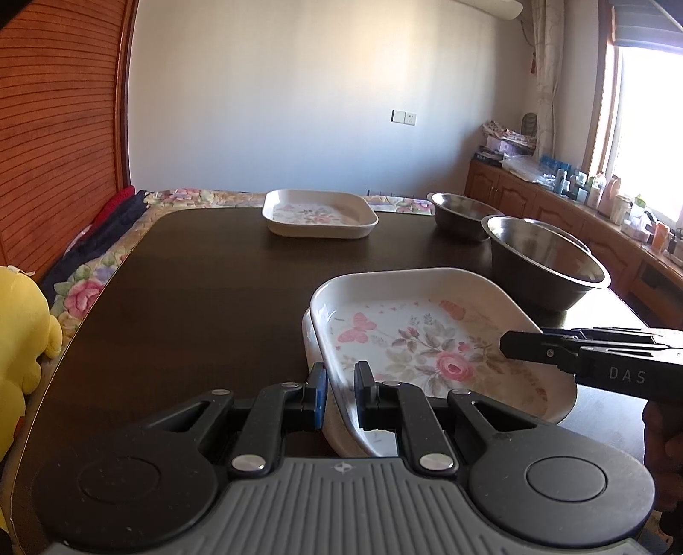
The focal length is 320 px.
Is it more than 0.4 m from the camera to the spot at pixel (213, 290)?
no

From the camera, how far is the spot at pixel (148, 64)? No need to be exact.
1.3 m

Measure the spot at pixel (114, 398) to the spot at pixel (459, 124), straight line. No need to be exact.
2.4 m

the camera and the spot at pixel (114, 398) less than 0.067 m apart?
no

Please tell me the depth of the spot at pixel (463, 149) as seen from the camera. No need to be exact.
2.0 m

